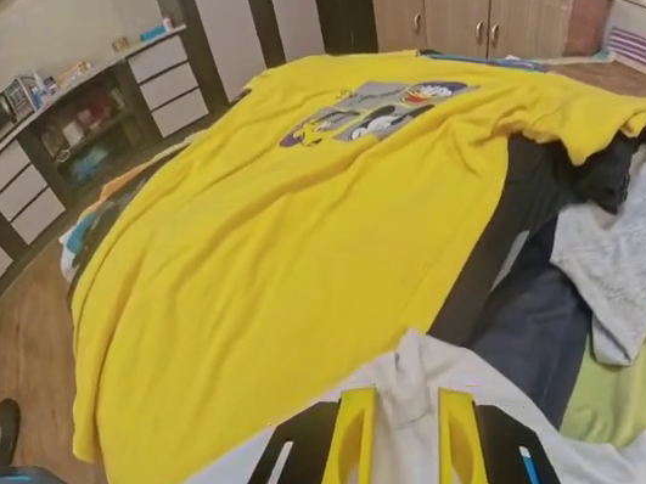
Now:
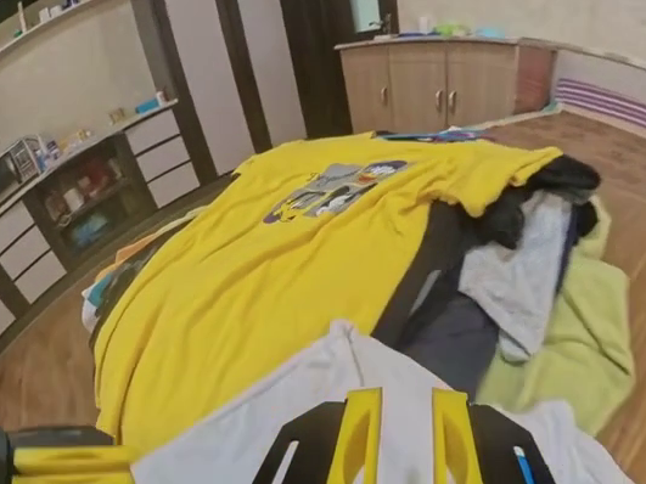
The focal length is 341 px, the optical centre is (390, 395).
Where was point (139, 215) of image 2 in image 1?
[142, 145]
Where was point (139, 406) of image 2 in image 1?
[115, 395]
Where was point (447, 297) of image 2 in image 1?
[534, 269]
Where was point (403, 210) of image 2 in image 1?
[475, 142]
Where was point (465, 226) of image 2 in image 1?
[559, 176]
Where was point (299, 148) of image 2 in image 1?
[325, 63]
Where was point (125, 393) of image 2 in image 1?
[101, 370]
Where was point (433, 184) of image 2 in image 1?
[514, 113]
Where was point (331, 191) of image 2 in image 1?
[369, 111]
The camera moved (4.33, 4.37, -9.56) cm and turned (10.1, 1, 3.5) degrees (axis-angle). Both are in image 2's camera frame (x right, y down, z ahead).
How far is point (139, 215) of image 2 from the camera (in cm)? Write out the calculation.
In image 1: (142, 145)
Lens distortion: too large to triangulate
Depth by eye ≈ 202.6 cm
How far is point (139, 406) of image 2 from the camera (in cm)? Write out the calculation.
In image 1: (115, 395)
Lens distortion: too large to triangulate
Depth by eye ≈ 32.4 cm
